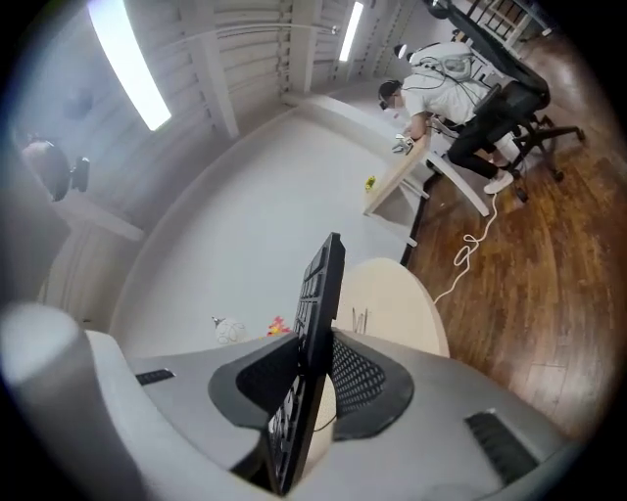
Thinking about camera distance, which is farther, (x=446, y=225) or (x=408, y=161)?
(x=446, y=225)

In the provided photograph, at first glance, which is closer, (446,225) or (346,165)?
(446,225)

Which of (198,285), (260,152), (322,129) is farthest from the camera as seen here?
(322,129)

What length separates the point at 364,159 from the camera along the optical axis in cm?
191.5

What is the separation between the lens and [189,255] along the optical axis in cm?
125.8

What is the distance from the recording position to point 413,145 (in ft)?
2.935

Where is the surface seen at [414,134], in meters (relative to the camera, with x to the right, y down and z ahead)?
(0.736, -0.862, 0.794)

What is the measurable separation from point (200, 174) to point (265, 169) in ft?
2.638

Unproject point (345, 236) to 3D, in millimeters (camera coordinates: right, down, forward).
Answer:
(328, -164, 1555)

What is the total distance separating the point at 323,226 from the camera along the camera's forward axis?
60.80 inches

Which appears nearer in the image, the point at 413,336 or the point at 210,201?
the point at 413,336

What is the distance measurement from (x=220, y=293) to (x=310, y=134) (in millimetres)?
2404

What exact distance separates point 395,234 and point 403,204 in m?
0.517

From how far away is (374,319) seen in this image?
27.9 cm

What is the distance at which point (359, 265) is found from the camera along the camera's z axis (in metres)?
0.623

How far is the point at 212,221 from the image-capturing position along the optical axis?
1.377 m

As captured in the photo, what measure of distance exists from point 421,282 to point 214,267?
6.542 feet

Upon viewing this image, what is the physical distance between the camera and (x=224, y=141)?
1.539 m

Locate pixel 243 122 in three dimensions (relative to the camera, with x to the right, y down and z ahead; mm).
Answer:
(-1076, -1953, 1691)

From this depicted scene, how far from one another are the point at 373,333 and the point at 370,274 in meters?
0.220

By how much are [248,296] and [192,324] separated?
66.9cm

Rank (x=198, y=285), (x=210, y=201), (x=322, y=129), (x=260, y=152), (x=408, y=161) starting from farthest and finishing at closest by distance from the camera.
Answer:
(x=322, y=129), (x=260, y=152), (x=210, y=201), (x=198, y=285), (x=408, y=161)

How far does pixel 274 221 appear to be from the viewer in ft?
4.850
